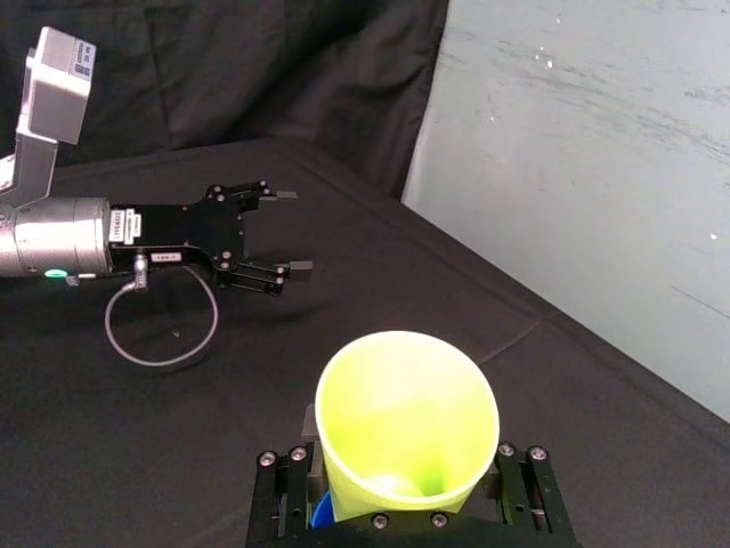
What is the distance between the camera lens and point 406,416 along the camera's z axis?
0.587 ft

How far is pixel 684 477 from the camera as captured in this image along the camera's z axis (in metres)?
0.34

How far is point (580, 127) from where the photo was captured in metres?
0.68

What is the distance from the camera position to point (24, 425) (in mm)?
323

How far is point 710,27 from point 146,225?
653 mm

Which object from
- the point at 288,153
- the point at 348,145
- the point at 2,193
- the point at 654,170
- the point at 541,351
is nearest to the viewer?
the point at 2,193

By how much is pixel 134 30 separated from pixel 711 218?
815mm

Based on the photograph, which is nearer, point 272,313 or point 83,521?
point 83,521

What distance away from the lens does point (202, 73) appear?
69.1 cm

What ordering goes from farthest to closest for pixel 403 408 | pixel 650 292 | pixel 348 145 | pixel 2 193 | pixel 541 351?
pixel 348 145 → pixel 650 292 → pixel 541 351 → pixel 2 193 → pixel 403 408

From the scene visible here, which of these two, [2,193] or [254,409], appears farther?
[254,409]

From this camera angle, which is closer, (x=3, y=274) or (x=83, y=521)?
(x=83, y=521)

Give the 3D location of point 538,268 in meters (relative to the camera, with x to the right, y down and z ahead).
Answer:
(0.309, -0.023, 0.820)

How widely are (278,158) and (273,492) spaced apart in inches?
26.39

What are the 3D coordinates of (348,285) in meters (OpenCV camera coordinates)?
(-0.023, 0.005, 0.492)

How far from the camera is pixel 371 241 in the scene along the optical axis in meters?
0.57

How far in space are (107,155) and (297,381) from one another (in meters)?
0.54

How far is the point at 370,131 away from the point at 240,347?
1.951ft

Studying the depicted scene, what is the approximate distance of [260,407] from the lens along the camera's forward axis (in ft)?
1.17

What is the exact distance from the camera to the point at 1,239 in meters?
0.29

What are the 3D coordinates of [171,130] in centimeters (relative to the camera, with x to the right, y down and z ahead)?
(-31.8, -24.2, 71.6)

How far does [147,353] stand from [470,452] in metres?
0.32

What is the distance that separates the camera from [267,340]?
1.360ft
